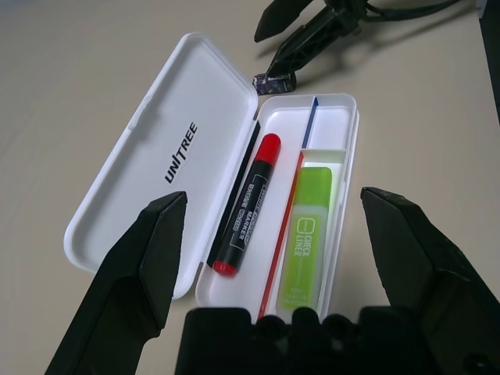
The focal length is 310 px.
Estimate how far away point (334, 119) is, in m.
0.27
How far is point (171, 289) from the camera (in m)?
0.10
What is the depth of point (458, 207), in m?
0.20
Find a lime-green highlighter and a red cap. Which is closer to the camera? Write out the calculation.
Lime-green highlighter: pixel (306, 235), depth ≈ 20.7 cm
Red cap: pixel (268, 148), depth ≈ 25.8 cm
Depths: 20.7 < 25.8
Answer: lime-green highlighter
